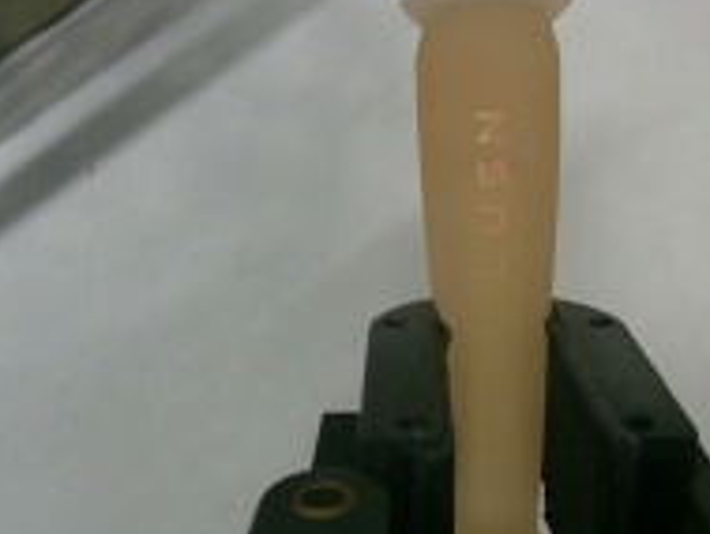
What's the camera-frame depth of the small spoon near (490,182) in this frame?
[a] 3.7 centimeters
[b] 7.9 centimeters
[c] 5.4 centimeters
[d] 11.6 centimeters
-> [b] 7.9 centimeters
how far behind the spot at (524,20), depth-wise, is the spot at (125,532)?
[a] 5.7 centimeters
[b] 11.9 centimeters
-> [a] 5.7 centimeters
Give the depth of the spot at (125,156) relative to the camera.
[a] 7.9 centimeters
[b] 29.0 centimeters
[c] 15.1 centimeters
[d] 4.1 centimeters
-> [c] 15.1 centimeters
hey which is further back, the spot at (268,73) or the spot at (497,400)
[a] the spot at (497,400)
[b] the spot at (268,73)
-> [b] the spot at (268,73)
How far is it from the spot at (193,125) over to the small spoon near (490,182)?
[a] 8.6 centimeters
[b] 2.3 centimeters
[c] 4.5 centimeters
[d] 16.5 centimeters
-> [a] 8.6 centimeters
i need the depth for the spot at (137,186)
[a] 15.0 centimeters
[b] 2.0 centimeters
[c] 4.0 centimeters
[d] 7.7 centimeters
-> [a] 15.0 centimeters
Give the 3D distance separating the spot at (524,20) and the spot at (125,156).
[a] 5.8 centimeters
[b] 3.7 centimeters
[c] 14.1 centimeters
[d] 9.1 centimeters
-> [d] 9.1 centimeters
